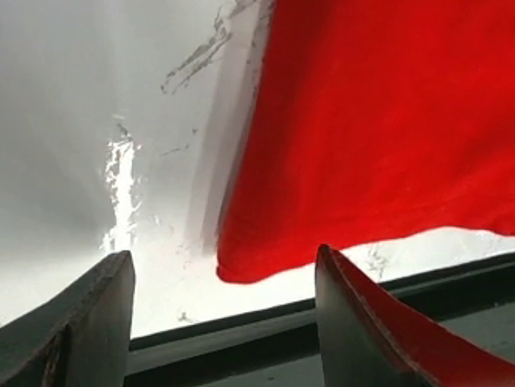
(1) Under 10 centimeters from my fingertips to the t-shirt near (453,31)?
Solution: Yes.
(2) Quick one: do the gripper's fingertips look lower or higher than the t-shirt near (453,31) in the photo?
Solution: Lower.
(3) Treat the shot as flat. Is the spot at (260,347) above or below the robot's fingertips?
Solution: Below.
